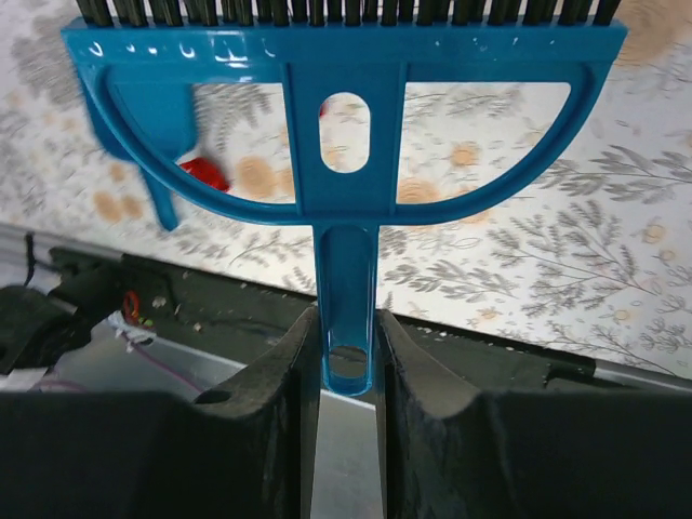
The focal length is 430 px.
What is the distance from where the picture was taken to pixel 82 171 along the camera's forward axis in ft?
1.516

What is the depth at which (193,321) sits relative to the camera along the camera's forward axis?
0.513m

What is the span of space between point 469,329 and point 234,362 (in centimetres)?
30.0

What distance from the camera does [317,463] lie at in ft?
1.853

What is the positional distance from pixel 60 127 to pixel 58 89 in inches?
1.67

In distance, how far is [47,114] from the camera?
1.443 feet

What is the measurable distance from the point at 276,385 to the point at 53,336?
1.505ft

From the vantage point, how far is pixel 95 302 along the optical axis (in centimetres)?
48.4

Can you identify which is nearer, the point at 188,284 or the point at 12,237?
the point at 188,284

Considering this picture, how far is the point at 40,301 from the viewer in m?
0.432

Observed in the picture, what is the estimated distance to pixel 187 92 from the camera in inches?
13.95

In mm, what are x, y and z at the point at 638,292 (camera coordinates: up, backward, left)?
(-20, -300, -206)

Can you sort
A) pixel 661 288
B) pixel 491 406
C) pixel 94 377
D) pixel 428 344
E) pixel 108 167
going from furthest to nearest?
pixel 94 377 > pixel 108 167 > pixel 428 344 > pixel 661 288 > pixel 491 406

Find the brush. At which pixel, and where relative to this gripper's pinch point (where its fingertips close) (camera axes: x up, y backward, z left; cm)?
[344, 130], offset (12.2, -17.5, 0.3)

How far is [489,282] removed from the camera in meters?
0.341

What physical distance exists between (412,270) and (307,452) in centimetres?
28.3

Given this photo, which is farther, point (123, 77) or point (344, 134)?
point (344, 134)

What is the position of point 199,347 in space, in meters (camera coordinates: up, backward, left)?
(-0.106, -0.535, 0.191)
